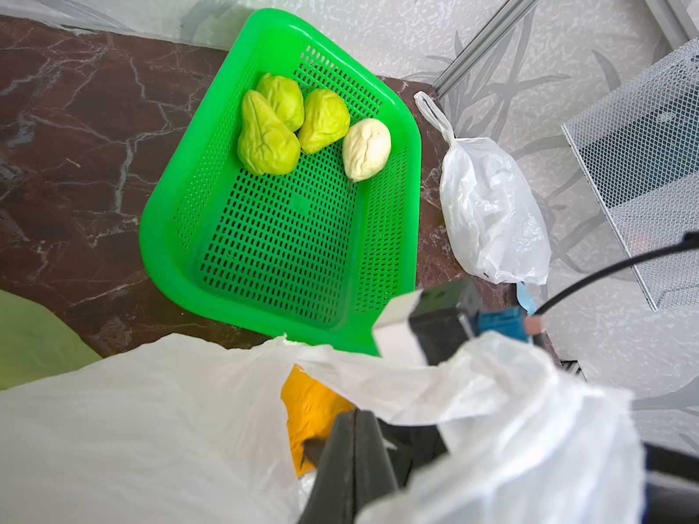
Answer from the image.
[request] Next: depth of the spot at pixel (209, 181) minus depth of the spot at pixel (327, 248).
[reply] -0.099 m.
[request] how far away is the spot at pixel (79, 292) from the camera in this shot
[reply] 0.265 m.
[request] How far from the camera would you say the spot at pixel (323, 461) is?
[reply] 0.073 m.
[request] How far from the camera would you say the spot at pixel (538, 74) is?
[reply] 0.627 m.
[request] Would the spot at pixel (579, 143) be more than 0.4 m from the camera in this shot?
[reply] Yes.
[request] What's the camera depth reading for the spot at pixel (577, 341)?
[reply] 0.685 m.
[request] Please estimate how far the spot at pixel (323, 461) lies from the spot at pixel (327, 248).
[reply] 0.343 m.
